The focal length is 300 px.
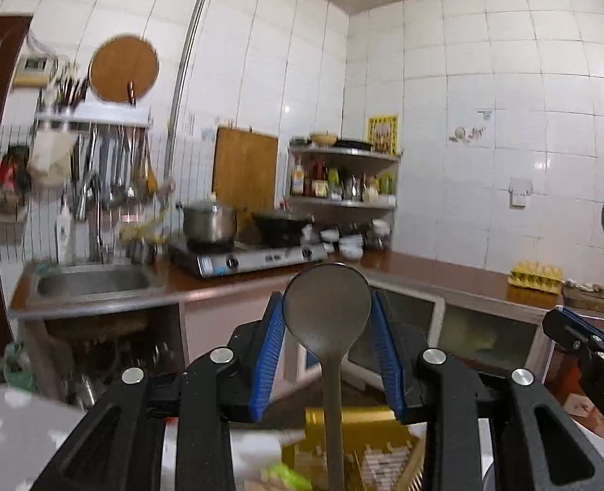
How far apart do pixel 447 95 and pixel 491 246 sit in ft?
3.323

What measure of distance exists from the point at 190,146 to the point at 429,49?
5.575ft

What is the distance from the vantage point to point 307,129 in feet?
6.556

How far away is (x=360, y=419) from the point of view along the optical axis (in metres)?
0.254

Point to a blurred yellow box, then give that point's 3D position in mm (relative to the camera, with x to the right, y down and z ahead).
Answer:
(375,432), at (69, 190, 253)

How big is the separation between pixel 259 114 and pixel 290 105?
0.913 feet

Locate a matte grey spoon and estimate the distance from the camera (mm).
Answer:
(329, 320), 116 mm

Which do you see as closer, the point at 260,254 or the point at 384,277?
the point at 260,254

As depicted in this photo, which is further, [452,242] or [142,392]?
[452,242]

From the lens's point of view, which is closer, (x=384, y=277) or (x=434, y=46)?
(x=384, y=277)

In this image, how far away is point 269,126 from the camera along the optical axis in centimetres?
177.6

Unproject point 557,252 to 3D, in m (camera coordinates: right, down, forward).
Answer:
(1.406, 0.068, 1.229)

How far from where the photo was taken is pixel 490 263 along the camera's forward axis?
1.534 metres

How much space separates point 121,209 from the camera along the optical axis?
1.212 m

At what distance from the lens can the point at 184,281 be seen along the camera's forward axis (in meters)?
1.058

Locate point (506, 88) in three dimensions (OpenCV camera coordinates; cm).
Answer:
(122.0, -93.8, 132.0)

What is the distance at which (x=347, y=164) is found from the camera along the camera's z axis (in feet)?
6.534

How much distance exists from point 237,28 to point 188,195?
104.8 cm

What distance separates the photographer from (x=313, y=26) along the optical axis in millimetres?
1824
